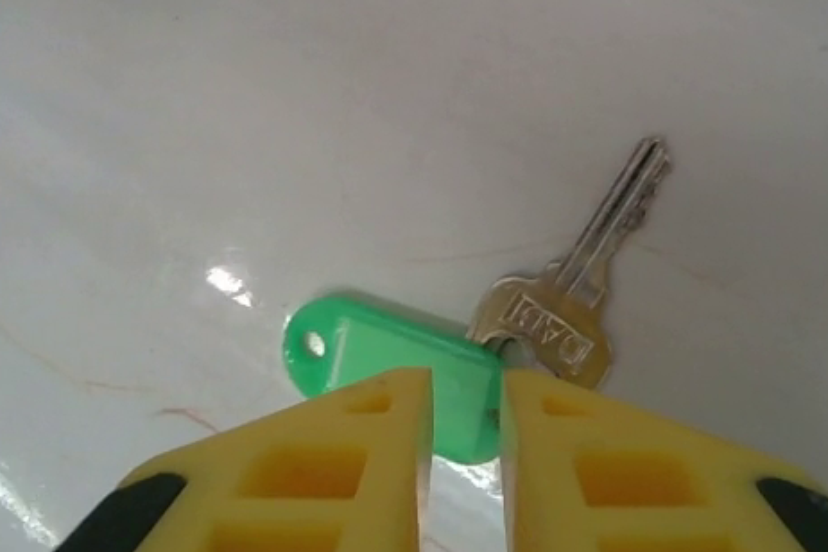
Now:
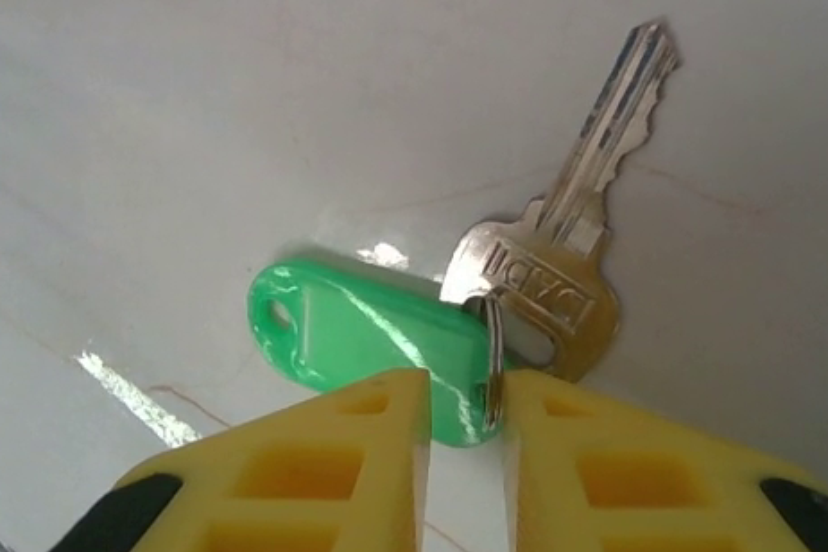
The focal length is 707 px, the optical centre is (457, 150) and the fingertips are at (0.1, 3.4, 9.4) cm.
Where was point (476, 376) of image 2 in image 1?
[490, 403]
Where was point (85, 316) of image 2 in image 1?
[101, 341]
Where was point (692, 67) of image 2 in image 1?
[684, 174]
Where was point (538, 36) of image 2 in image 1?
[566, 137]
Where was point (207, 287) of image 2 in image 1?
[238, 318]
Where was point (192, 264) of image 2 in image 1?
[227, 297]
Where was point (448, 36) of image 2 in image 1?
[491, 128]
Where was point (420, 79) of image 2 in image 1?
[464, 159]
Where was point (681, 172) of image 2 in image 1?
[671, 252]
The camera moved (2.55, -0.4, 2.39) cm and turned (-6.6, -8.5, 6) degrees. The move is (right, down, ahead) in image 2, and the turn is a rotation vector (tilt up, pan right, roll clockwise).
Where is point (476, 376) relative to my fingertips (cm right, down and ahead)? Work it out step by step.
Same point in image 1: (490, 403)
Lens distortion: small
Without the rotation = (490, 403) rotated by (6.6, 8.5, -6) degrees = (616, 308)
Parallax in x = 616 - 476 = 140 px
Pixels from centre = 616 - 457 = 159 px
Depth = (focal length * move right - pixels from centre * move ahead) / parallax = (707 * 2.55 - 159 * 2.39) / 140 = (1802.85 - 380.01) / 140 = 1422.84 / 140 = 10.2 cm
Right of the camera = (x - centre x) * depth / focal length = (476 - 457) * 10.2 / 707 = 0.3 cm
Down from the camera = (y - centre y) * depth / focal length = (376 - 150) * 10.2 / 707 = 3.3 cm
Offset = (right, down, depth) - fingertips = (0.3, 3.3, 10.2) - (0.1, 3.4, 9.4) = (0.2, -0.1, 0.8) cm
Between the fingers? maybe
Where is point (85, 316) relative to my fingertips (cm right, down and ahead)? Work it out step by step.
Same point in image 1: (101, 341)
Lens distortion: small
Without the rotation = (101, 341) rotated by (6.6, 8.5, -6) degrees = (247, 275)
Parallax in x = 247 - 85 = 162 px
Pixels from centre = 247 - 457 = -210 px
Depth = (focal length * move right - pixels from centre * move ahead) / parallax = (707 * 2.55 - (-210) * 2.39) / 162 = (1802.85 - (-501.9)) / 162 = 2304.75 / 162 = 14.2 cm
Right of the camera = (x - centre x) * depth / focal length = (85 - 457) * 14.2 / 707 = -7.5 cm
Down from the camera = (y - centre y) * depth / focal length = (316 - 150) * 14.2 / 707 = 3.3 cm
Offset = (right, down, depth) - fingertips = (-7.5, 3.3, 14.2) - (0.1, 3.4, 9.4) = (-7.6, -0.1, 4.8) cm
Between the fingers? no
